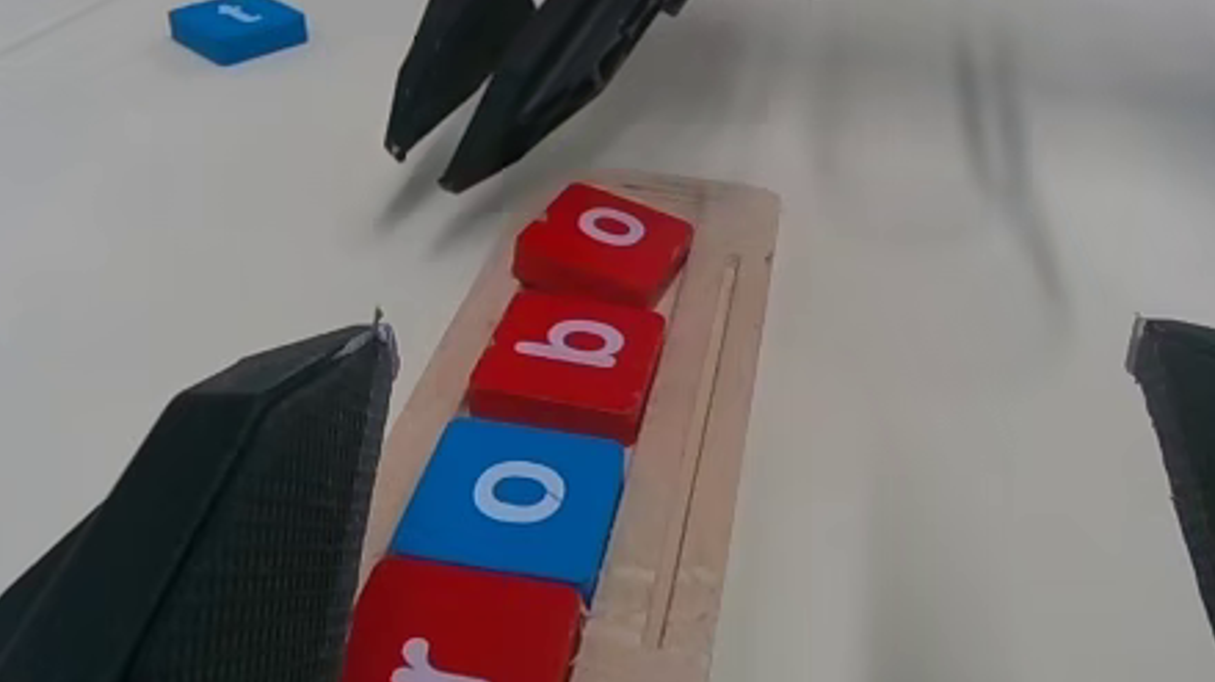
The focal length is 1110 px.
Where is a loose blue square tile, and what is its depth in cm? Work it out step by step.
Location: (238, 26)
Edges: (177, 42), (301, 13)
Size in the image = √((301 - 177)² + (42 - 13)²) = 127 px
Actual size ≈ 3.8 cm
Distance = focal length · actual size / size in the image = 1110 · 3.8 / 127 = 33.2 cm
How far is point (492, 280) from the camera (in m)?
0.23
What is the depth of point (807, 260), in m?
0.25
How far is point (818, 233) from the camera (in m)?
0.26
